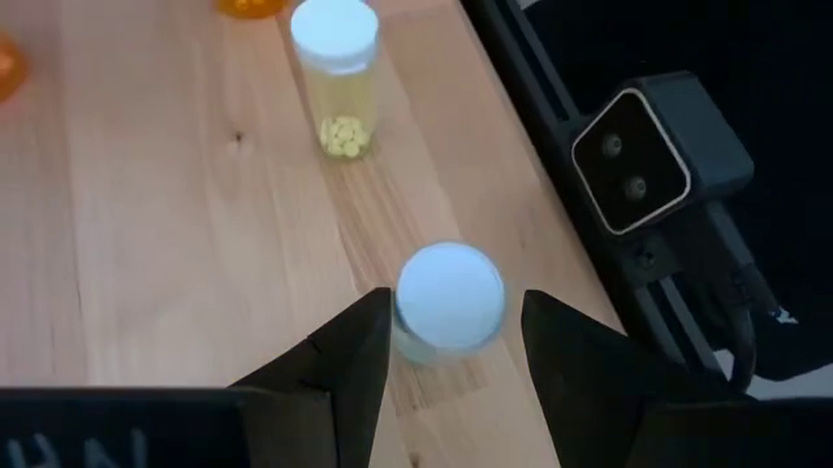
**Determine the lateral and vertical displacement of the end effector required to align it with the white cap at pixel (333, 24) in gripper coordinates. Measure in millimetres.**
37 to the left and 74 up

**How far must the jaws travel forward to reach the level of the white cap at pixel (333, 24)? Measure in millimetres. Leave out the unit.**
47

